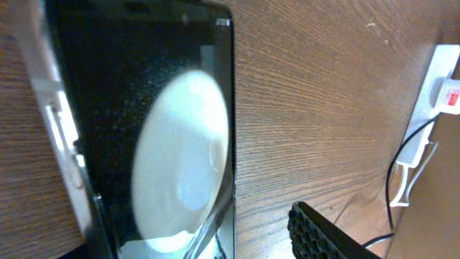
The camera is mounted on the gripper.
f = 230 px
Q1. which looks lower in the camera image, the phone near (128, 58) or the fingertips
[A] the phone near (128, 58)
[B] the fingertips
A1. [B]

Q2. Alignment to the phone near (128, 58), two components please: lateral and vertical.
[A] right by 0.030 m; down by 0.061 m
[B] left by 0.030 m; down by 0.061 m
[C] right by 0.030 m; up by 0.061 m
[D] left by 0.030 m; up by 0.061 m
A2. [D]

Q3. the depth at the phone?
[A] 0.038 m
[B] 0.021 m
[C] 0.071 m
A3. [C]

